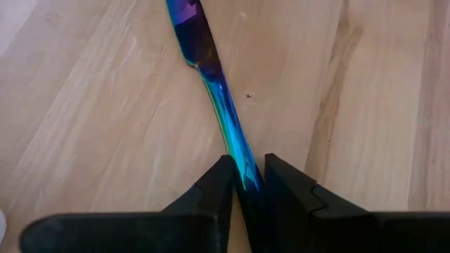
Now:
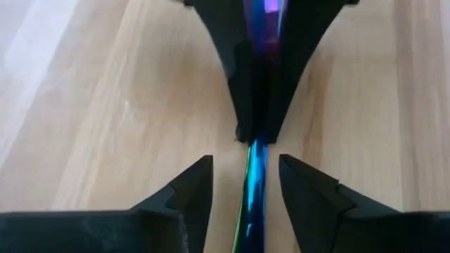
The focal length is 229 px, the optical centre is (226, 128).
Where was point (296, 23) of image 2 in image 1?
moved
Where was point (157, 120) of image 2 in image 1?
[166, 64]
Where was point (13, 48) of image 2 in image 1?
out of view
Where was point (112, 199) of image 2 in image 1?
[105, 138]
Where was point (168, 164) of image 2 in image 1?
[172, 112]
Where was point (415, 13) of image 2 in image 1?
out of view
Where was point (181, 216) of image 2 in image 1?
on the gripper
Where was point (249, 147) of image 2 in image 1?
moved
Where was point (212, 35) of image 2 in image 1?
moved
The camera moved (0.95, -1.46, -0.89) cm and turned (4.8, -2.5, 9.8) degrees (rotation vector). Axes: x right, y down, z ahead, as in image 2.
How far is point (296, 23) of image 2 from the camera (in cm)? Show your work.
Same point in image 1: it moved, so can't triangulate
Estimated depth ~ 8.6 cm
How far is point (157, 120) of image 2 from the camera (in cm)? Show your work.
Same point in image 1: (166, 64)
Lens distortion: small
Corrected for the turn = (166, 64) rotated by (-4.8, 2.5, -9.8) degrees = (169, 95)
Disparity in y = 95 - 120 = -25 px
Pixels from centre = 95 - 128 = -33 px
Depth = (focal length * move down - pixels from centre * move ahead) / disparity = (229 * (-1.46) - (-33) * (-0.89)) / (-25) = (-334.34 - 29.37) / (-25) = -363.71 / (-25) = 14.5 cm
